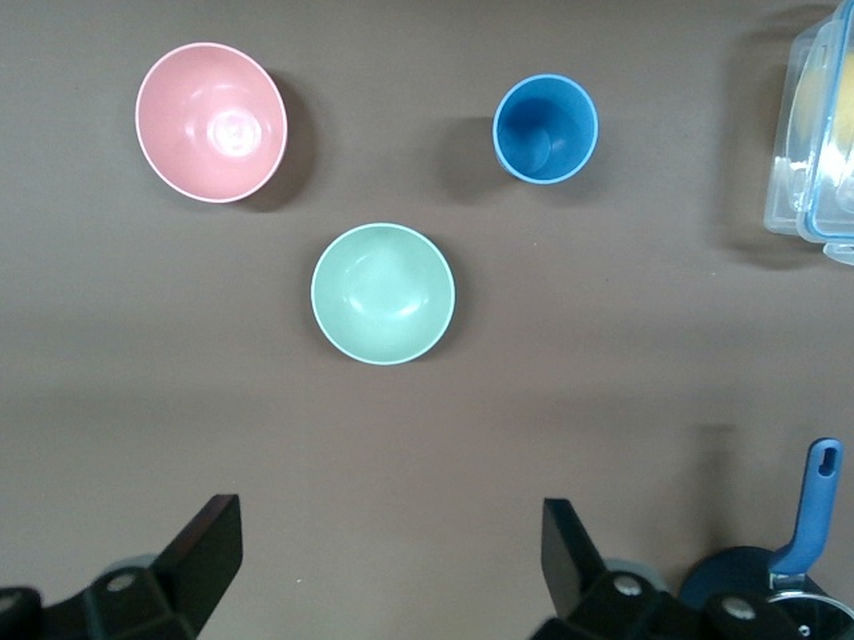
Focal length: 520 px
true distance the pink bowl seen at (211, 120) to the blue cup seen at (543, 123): 318 millimetres
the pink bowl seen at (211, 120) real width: 136 millimetres
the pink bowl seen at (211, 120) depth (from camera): 495 millimetres
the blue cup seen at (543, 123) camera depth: 482 millimetres
